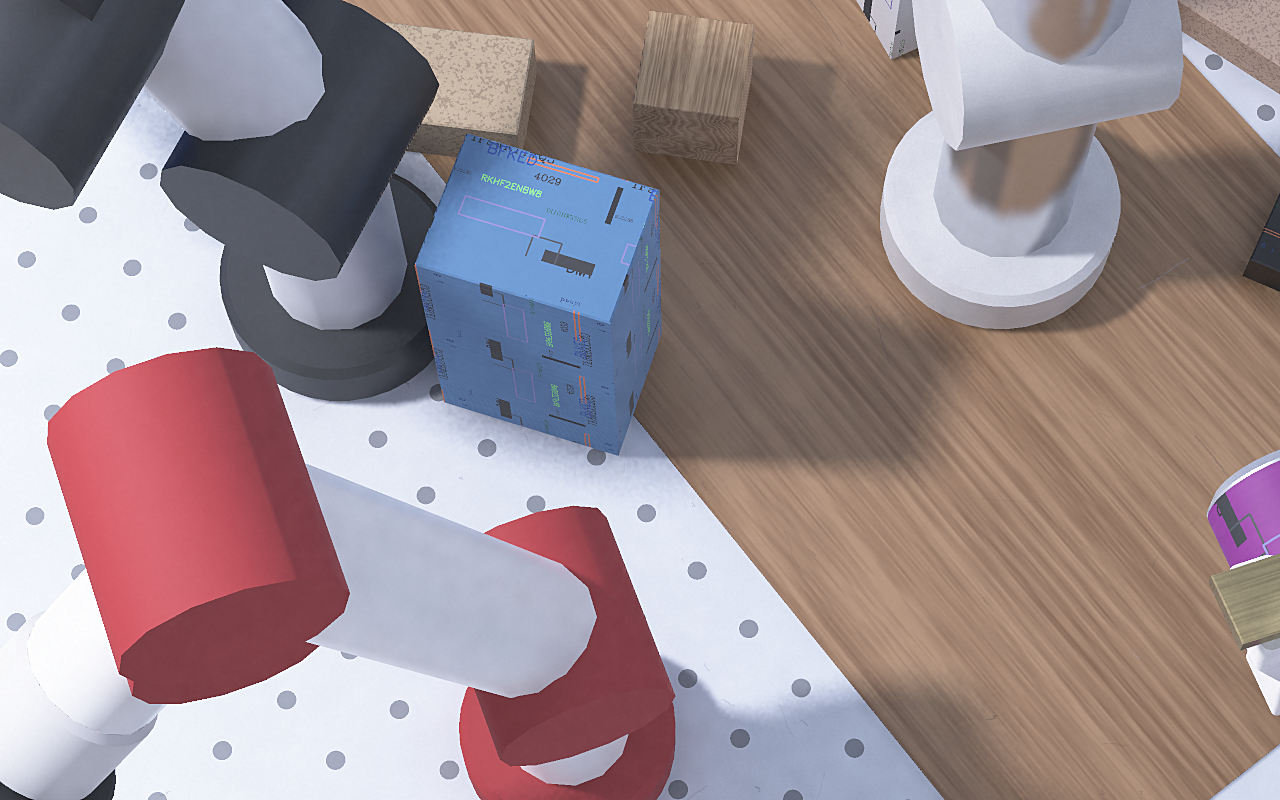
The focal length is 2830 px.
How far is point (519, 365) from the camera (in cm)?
126.2
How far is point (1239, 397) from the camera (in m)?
1.338
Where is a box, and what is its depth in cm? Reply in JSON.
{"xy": [543, 292], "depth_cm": 118.5}
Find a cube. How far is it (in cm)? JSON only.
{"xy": [693, 87], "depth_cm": 134.4}
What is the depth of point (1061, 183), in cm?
126.5
